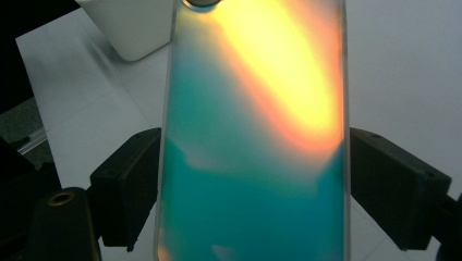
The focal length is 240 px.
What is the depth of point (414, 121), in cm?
21.2
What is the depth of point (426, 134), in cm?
20.4
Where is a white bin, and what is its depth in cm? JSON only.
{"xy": [133, 21], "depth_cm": 27.6}
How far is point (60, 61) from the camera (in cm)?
35.9
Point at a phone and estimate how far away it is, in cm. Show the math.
Pixel: (254, 206)
Opposite edges: (163, 130), (347, 130)
Size in pixels = 347 − 163 = 184 px
Physical size ≈ 6.6 cm
Distance from the camera = focal length × physical size ÷ size in pixels = 240 × 6.6 ÷ 184 = 8.6 cm
